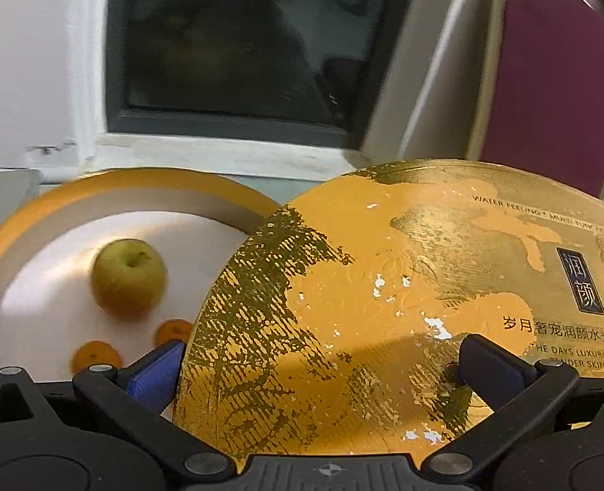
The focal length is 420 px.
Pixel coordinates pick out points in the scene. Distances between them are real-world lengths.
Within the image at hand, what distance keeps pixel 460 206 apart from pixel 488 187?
0.035 meters

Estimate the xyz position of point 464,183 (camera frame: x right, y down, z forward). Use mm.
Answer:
(96, -37, 234)

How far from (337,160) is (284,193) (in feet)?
0.493

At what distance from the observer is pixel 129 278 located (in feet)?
1.153

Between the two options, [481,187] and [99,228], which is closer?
[481,187]

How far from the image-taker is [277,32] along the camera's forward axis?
24.52 inches

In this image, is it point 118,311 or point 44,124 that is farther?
point 44,124

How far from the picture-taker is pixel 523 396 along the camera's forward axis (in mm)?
78

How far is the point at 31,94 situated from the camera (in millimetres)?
488

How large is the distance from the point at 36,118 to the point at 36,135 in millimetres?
28

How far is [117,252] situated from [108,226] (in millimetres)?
135

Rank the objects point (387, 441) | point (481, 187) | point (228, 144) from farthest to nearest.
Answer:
point (228, 144)
point (481, 187)
point (387, 441)

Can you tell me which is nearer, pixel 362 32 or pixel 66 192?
pixel 66 192

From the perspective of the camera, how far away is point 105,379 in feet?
0.293

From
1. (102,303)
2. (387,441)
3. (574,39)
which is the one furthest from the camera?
(574,39)

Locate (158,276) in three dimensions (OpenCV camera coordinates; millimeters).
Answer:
(-133, 29, 372)

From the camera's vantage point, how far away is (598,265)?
7.53 inches

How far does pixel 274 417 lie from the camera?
0.128 m

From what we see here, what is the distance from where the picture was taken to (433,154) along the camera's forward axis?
0.655 meters

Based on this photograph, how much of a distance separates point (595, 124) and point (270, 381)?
27.68 inches

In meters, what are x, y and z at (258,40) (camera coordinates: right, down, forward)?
(-0.075, -0.334, 0.626)

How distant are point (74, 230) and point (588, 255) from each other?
20.10 inches

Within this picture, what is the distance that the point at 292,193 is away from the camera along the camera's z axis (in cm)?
65.9
